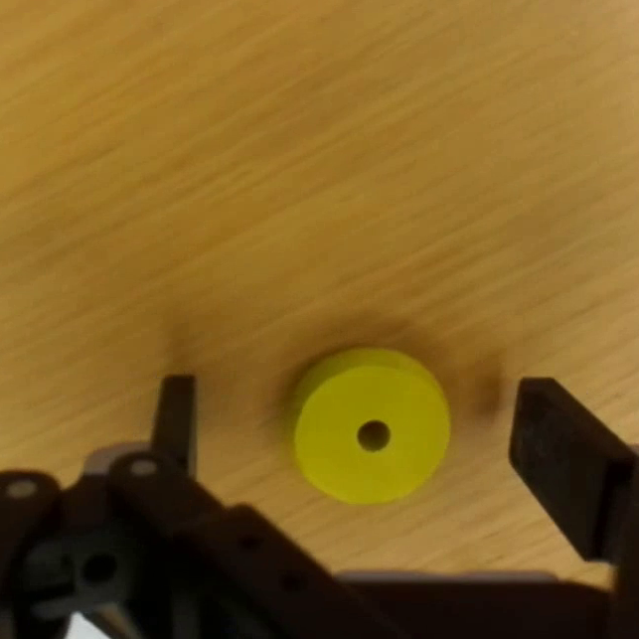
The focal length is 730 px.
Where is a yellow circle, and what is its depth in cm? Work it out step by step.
Location: (339, 461)
Opposite edges: (290, 434), (450, 417)
Apparent size = √((450 − 290)² + (434 − 417)²) = 161 px
Physical size ≈ 3.5 cm
Distance from the camera = focal length × physical size / apparent size = 730 × 3.5 / 161 = 15.9 cm
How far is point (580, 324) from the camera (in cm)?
16.3
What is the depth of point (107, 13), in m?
0.139
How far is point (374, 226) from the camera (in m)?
0.155
